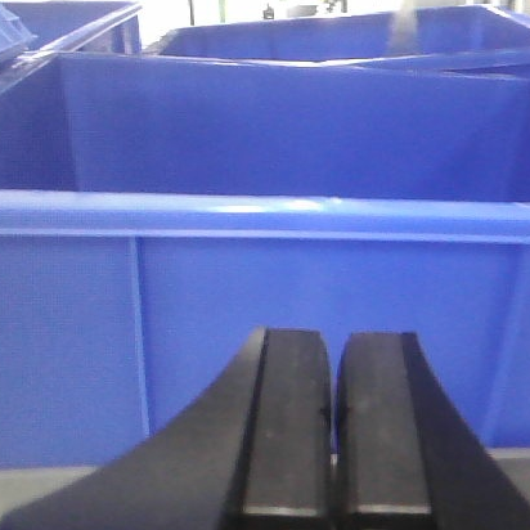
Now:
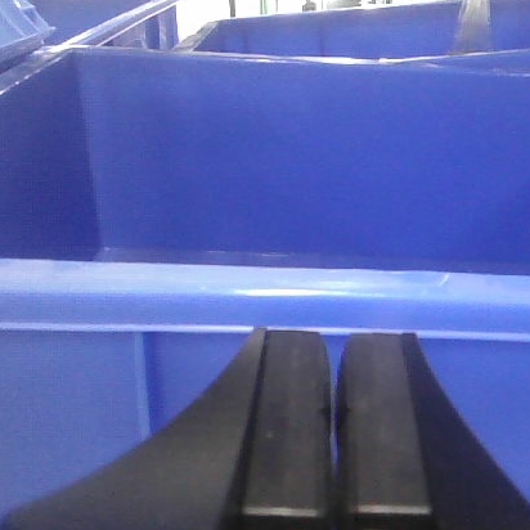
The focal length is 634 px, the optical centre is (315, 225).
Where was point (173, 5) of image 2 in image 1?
[135, 15]
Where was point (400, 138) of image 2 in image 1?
[333, 127]
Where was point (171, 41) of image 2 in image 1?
[136, 46]
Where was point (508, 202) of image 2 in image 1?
[424, 180]
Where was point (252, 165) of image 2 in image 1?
[210, 150]
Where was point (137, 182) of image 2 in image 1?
[111, 165]
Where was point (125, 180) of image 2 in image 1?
[102, 164]
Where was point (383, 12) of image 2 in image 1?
[327, 21]
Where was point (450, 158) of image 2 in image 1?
[375, 143]
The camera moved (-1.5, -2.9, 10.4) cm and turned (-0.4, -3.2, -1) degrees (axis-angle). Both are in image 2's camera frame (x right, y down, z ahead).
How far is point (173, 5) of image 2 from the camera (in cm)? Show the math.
In image 1: (135, 15)
Lens distortion: small
Corrected for the turn = (135, 15) rotated by (0.4, 3.2, 1) degrees = (176, 10)
Parallax in y = 10 − 5 = 5 px, too small to triangulate
Estimated depth ≈ 94.9 cm
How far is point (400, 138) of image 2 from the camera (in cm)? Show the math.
In image 1: (333, 127)
Lens distortion: small
Corrected for the turn = (333, 127) rotated by (0.4, 3.2, 1) degrees = (370, 123)
Parallax in x = 370 − 400 = -30 px
Pixels from centre = 370 − 315 = 55 px
Depth = (focal length × move right − pixels from centre × move ahead) / parallax = (634 × (-1.5) − 55 × 10.4) / (-30) = (-951 − 572) / (-30) = -1523 / (-30) = 50.8 cm
